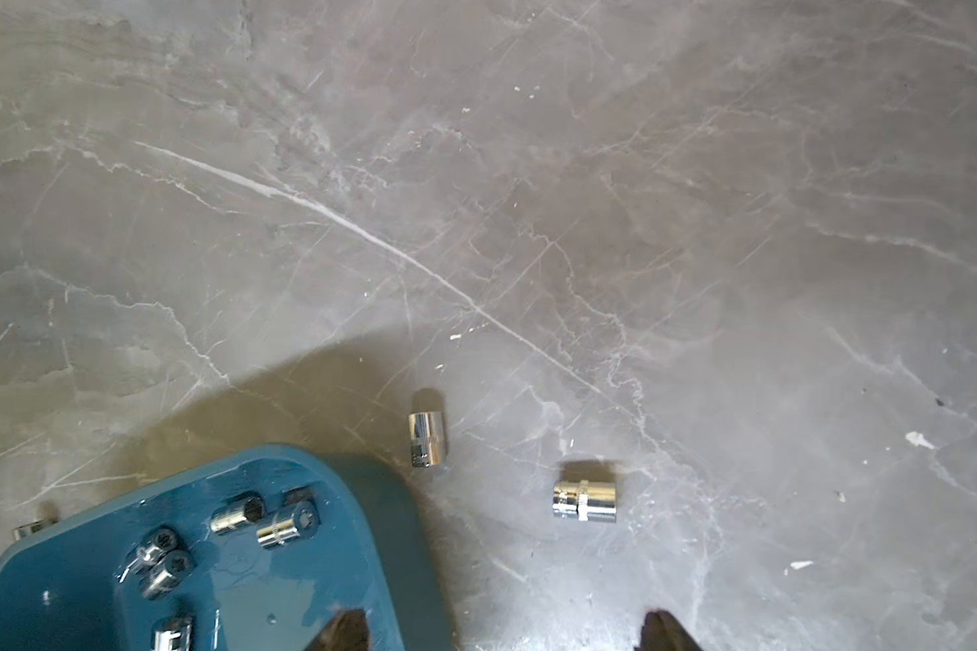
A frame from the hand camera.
- For alignment with the short socket near [584, 501], what lateral step should the arm take (mm)? Roughly is fine. Format: JSON Use signs: + is right.
- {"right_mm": 43}
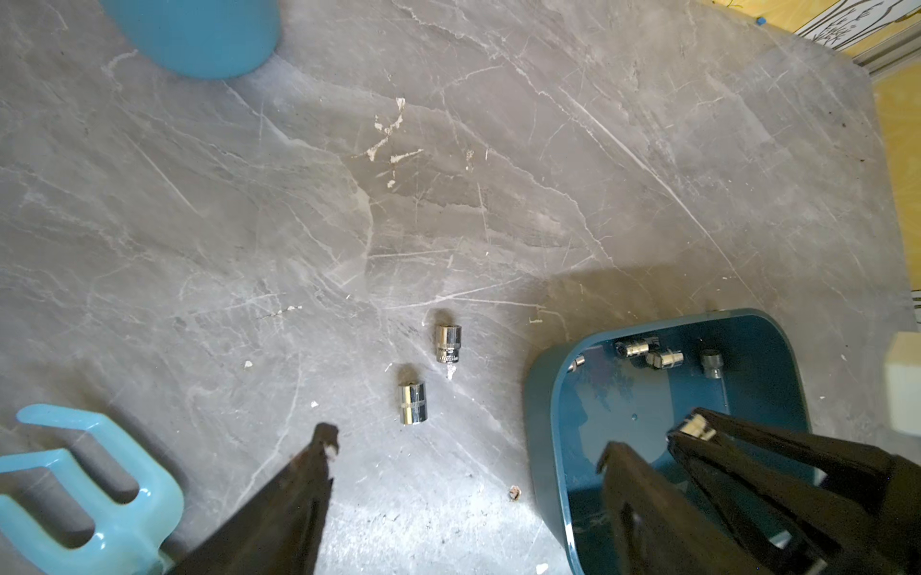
- For alignment with the light-blue hand fork near [135, 525], what lateral step should the arm take (mm)? Roughly is fine. Format: JSON Positive means right.
- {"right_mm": -183}
